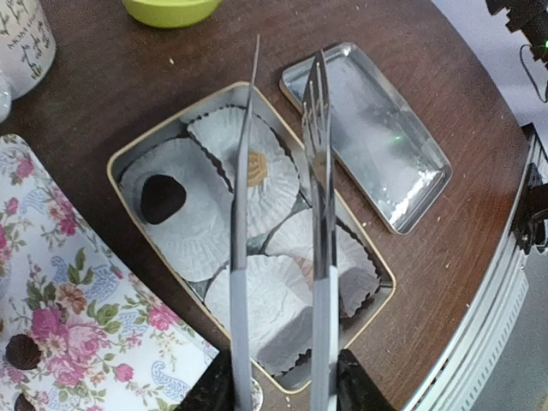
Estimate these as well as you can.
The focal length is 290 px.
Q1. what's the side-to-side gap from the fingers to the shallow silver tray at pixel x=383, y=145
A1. 10.0 cm to the right

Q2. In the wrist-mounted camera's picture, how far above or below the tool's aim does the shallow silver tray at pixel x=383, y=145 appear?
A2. 3.6 cm up

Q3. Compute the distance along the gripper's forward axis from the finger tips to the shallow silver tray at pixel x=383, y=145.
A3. approx. 22.0 cm

